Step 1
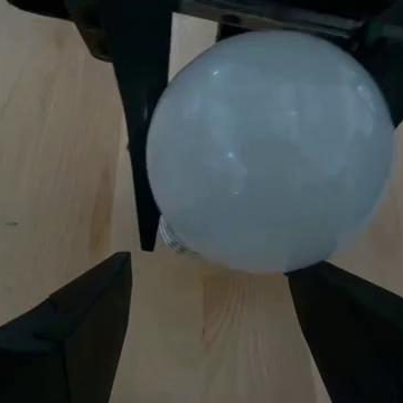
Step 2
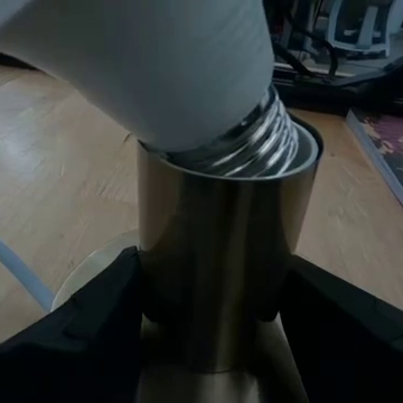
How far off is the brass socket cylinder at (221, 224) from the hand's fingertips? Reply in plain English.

About 45 mm.

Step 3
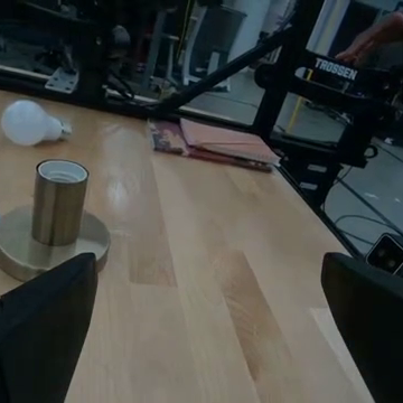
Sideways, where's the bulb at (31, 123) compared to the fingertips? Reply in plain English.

About 204 mm to the left, I think.

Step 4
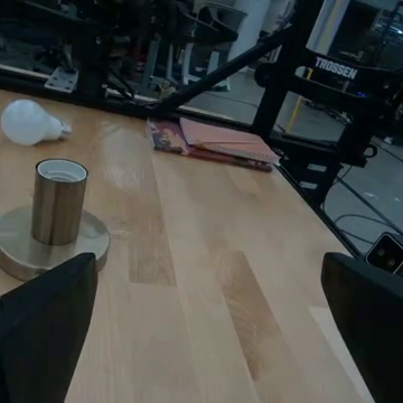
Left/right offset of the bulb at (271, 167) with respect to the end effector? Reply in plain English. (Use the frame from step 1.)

Something like 8 mm to the right.

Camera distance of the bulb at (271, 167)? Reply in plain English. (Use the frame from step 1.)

Looks like 72 mm.

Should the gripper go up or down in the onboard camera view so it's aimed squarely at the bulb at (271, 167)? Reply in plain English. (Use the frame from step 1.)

Shift up, then it points at the bulb at (271, 167).

